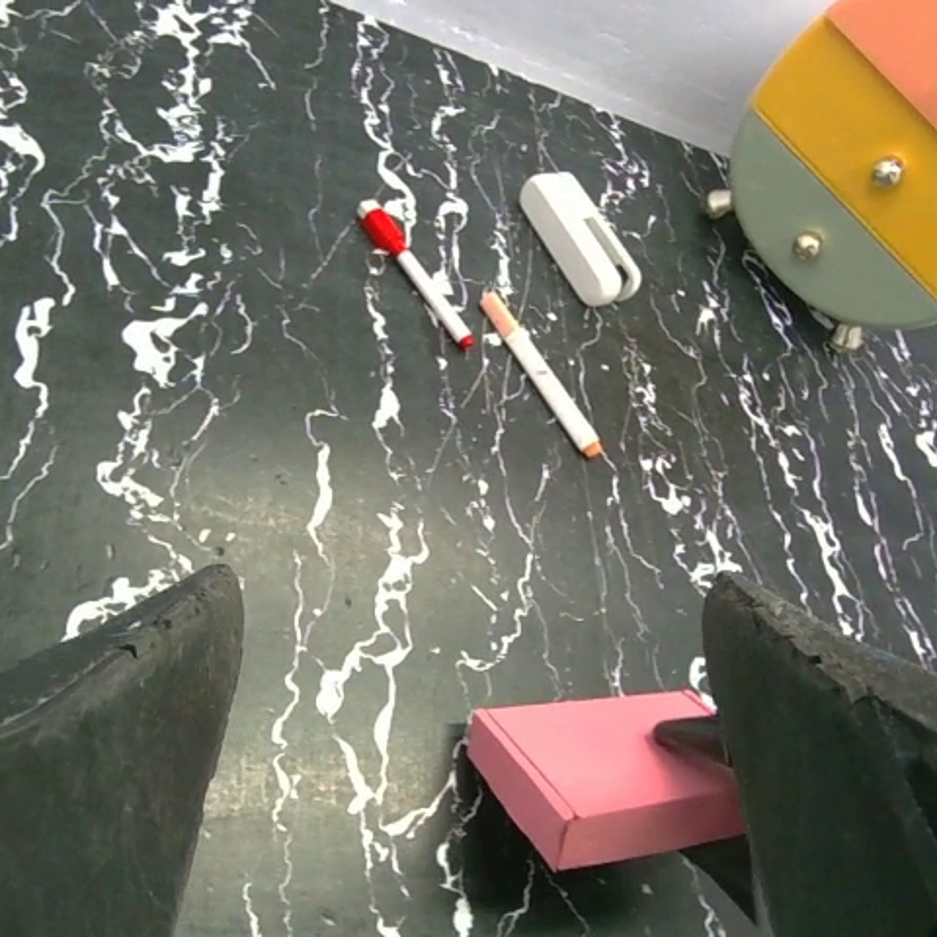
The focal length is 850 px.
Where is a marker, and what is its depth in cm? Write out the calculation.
Position in the image: (381, 225)
Edges: (364, 201), (461, 348)
Size in the image = √((461 − 364)² + (348 − 201)²) = 176 px
Real size ≈ 11.1 cm
Depth = focal length × real size / size in the image = 850 × 11.1 / 176 = 53.6 cm
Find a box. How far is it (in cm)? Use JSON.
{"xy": [606, 799], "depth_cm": 33.1}
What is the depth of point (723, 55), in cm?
71.2
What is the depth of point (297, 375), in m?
0.451
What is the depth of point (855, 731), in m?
0.087
